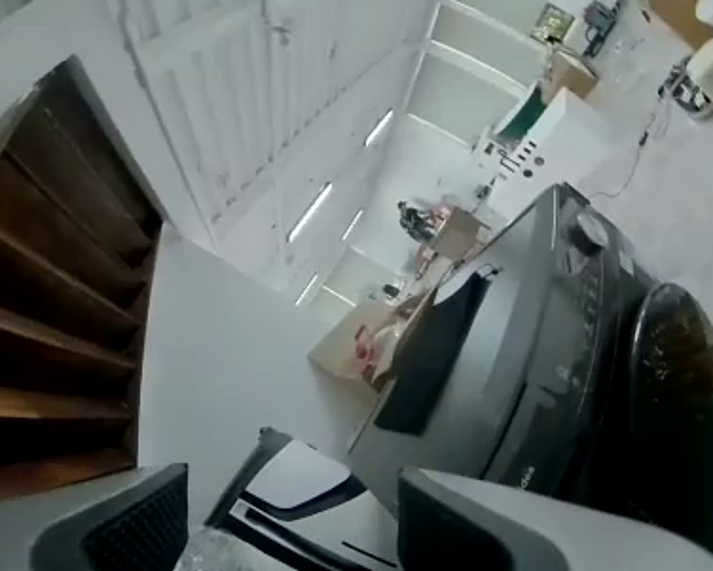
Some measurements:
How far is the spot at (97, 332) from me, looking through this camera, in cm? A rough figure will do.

104cm

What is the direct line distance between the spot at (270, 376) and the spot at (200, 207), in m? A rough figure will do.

1.31m

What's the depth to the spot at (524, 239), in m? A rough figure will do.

0.50m

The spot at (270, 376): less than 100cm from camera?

no

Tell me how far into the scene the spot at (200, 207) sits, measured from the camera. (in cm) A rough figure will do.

186cm

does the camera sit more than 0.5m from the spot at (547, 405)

no

